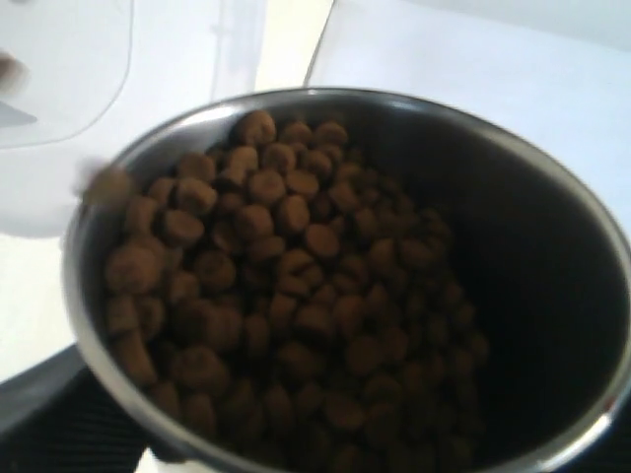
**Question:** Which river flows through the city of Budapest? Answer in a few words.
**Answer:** The Danube

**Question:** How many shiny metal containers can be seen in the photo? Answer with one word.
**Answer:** One

**Question:** Please estimate how far the point at 312,165 lies from the steel mug at 346,100. (Unit: millimeters) Reply in plain English.
**Answer:** About 19 millimeters.

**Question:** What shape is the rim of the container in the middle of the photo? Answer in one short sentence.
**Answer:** The rim is round.

**Question:** Need the closer of the steel mug at 346,100 and the point at 292,18 to the camera. Reply in plain English.
**Answer:** Going with the steel mug at 346,100.

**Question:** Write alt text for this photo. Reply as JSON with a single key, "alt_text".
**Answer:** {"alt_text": "A round metal container holding many small brown pellets, seen from above on a pale surface."}

**Question:** the depth at the point at 350,316? (Unit: millimeters) Reply in plain English.
**Answer:** It's 90 millimeters away.

**Question:** If you measured straight from the point at 292,18 to the point at 404,91 with a ruler, what would you get? (Unit: millimeters) Reply in plain English.
**Answer:** roughly 122 millimeters

